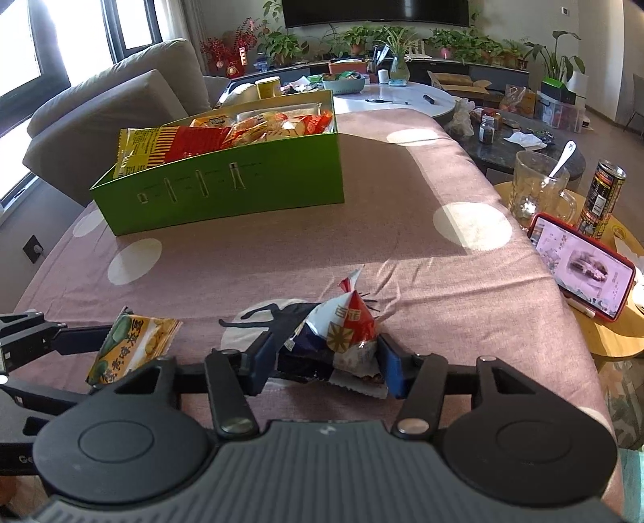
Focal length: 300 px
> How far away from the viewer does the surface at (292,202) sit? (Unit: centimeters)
27.2
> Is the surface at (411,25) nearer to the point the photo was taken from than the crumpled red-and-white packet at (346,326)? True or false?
False.
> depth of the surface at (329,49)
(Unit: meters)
2.025
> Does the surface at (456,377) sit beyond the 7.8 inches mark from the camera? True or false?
False.
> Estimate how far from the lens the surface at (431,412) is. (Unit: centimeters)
6.0
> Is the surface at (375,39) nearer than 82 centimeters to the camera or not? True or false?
False.
